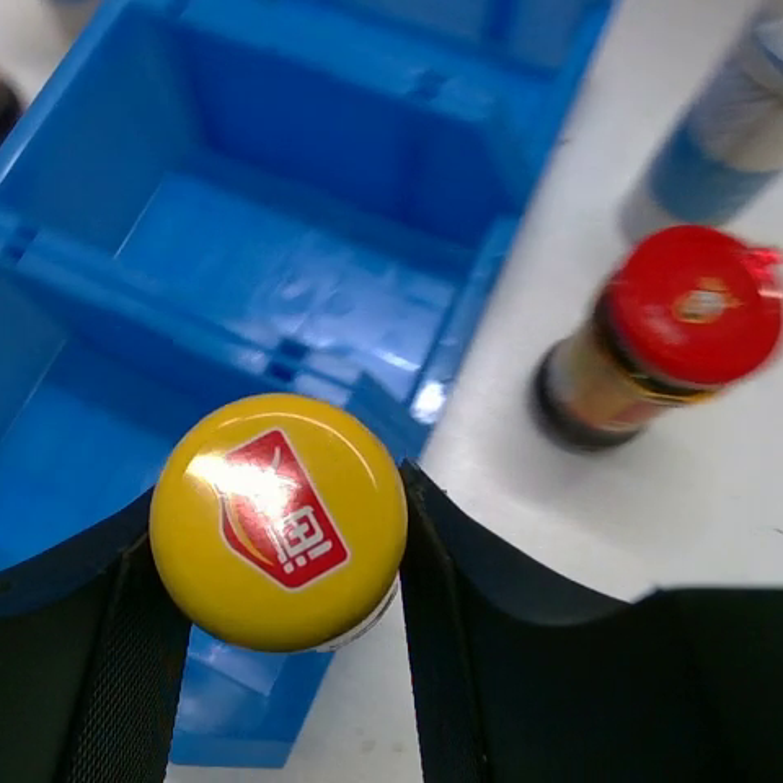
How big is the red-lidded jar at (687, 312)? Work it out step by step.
Physical size ≈ 12.9 cm
Edges: (539, 402), (782, 256)
Size in pixels = √((782 − 539)² + (402 − 256)²) = 283 px
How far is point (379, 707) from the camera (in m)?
0.327
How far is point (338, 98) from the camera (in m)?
0.318
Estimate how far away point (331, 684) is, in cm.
33.2
